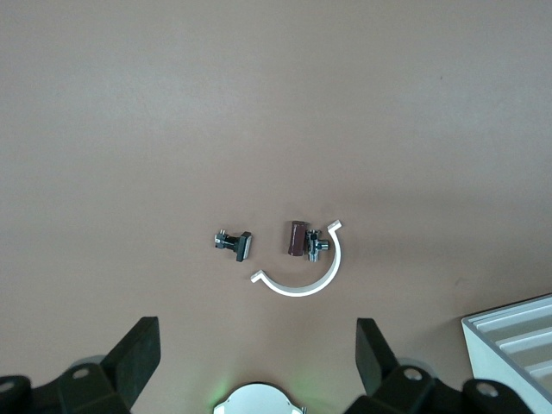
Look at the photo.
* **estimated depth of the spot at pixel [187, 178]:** 610 mm
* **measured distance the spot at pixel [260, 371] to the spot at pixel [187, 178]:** 422 mm
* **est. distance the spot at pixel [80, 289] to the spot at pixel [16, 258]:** 132 mm
